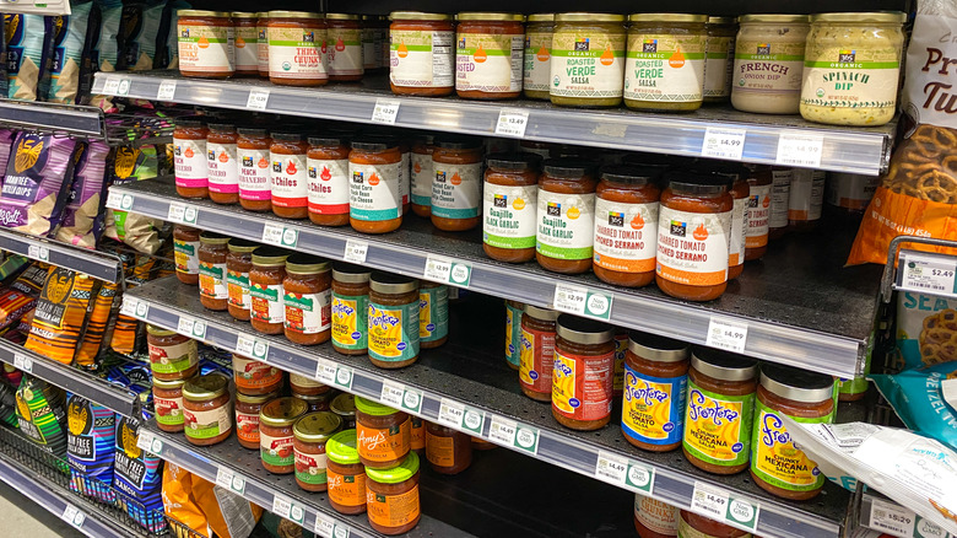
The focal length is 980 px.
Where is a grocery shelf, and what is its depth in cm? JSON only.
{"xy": [535, 120], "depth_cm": 110.9}
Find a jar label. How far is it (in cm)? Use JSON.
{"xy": [782, 452], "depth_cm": 107.3}
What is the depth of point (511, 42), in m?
1.190
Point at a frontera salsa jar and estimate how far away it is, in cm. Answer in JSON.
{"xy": [776, 437], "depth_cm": 107.5}
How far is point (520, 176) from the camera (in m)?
1.185
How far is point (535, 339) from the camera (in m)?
1.270
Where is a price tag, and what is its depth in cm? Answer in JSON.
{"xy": [582, 301], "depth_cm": 113.4}
